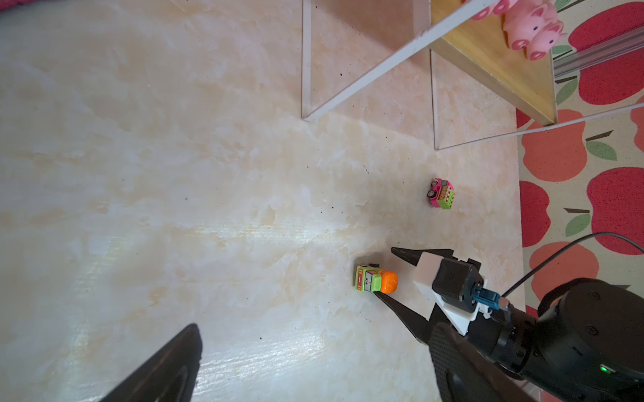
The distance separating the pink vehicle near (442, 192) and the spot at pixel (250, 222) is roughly 32 cm.
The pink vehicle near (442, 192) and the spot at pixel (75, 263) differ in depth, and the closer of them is the spot at pixel (75, 263).
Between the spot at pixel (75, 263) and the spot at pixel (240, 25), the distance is 25 cm.
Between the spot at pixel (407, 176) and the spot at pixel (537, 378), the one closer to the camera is the spot at pixel (537, 378).
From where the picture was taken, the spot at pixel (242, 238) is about 24 cm away.
